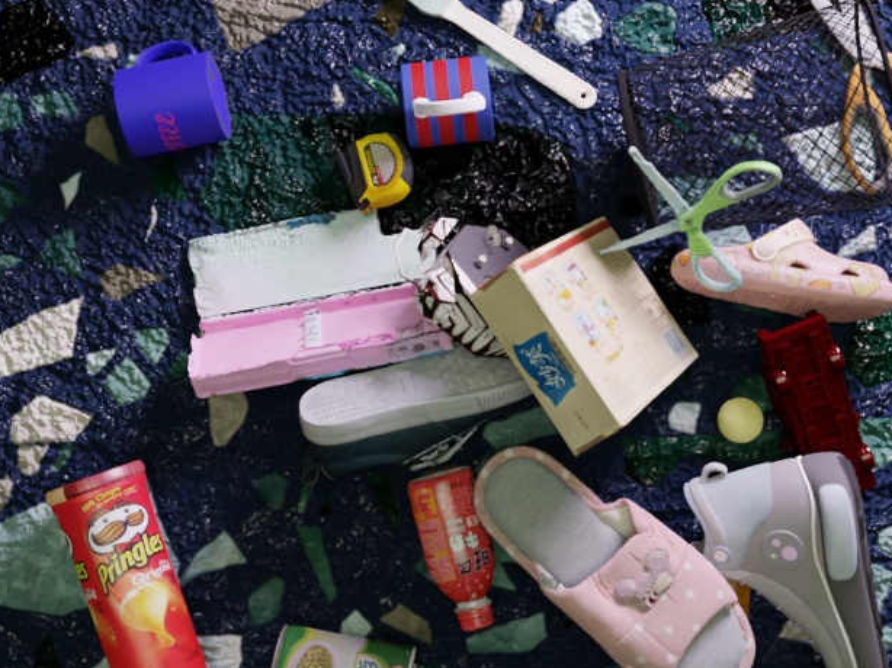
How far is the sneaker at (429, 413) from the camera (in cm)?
116.5
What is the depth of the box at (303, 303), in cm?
119.4
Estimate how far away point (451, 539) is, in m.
1.14
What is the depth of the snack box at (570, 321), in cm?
111.0
